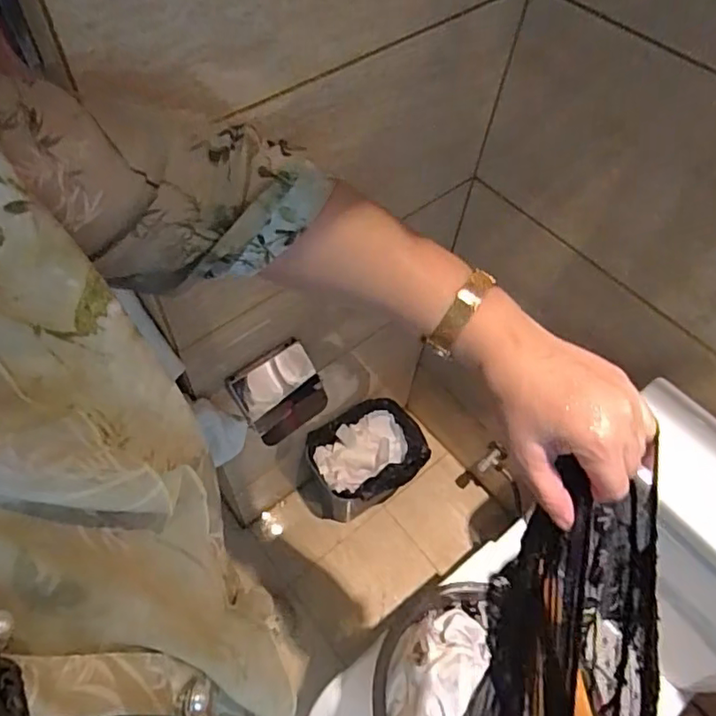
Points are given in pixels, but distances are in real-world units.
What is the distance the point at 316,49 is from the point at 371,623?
1.221 metres

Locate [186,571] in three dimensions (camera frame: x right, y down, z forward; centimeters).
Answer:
(-7.6, 9.3, 25.5)

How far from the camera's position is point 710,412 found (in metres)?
0.782

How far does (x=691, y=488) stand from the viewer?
2.390ft

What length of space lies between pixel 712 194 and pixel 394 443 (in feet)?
2.726

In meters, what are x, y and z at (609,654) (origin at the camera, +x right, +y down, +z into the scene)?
(0.153, 0.180, 0.377)

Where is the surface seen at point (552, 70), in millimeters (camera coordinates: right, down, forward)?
(249, -370, 722)

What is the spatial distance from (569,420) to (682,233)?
1.702 feet

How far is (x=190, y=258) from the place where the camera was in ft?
1.154

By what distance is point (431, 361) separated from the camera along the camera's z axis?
1.463 m

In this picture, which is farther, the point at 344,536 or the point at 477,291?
the point at 344,536

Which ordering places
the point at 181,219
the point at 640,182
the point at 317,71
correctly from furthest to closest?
1. the point at 640,182
2. the point at 317,71
3. the point at 181,219

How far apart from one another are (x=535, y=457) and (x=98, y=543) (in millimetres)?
256

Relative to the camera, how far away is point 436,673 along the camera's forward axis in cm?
73.7

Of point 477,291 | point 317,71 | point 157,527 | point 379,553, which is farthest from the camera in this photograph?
point 379,553

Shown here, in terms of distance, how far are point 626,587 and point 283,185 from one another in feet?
1.089

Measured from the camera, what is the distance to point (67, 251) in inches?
9.09

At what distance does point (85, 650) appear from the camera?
0.644 feet

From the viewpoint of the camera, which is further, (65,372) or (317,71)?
(317,71)

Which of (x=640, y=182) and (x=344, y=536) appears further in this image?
(x=344, y=536)

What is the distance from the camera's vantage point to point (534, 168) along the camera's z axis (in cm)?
84.0

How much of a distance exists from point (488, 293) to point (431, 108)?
0.438 meters
